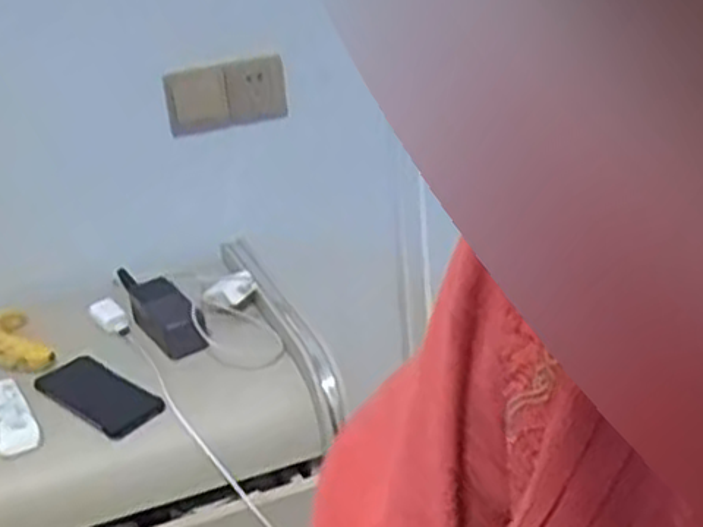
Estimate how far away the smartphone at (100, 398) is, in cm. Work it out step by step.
Edge pixels: (34, 381), (165, 408)
Physical span across the line of sight ≈ 15.2 cm
Span in pixels = √((165 - 34)² + (408 - 381)²) = 134 px
Focal length ≈ 980 px
Depth = focal length × physical span / span in pixels = 980 × 15.2 / 134 = 111.2 cm
